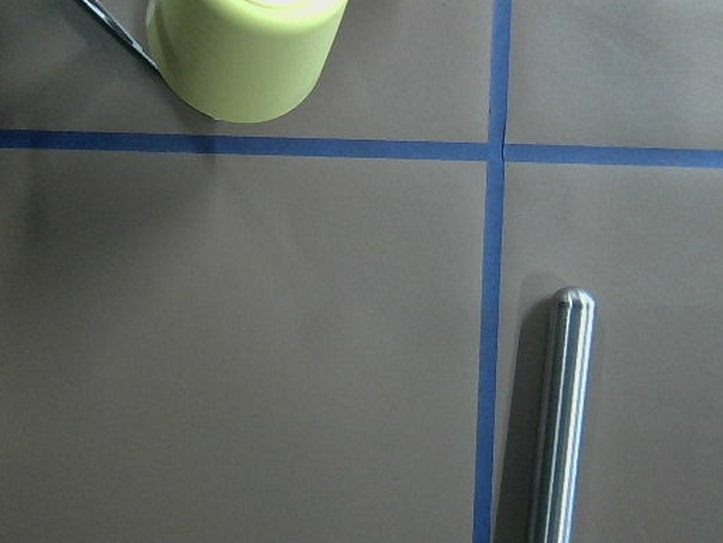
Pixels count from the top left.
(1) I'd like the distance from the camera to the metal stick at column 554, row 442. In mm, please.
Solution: 362
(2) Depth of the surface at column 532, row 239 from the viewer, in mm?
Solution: 365
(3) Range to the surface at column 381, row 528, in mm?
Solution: 364
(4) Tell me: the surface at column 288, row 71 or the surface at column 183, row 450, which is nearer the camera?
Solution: surface at column 288, row 71
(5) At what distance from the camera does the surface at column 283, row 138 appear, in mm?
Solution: 356
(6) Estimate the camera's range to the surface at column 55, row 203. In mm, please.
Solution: 349
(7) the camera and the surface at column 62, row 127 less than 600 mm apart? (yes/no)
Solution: Yes.
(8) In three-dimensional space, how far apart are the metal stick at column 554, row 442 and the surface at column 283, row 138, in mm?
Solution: 222
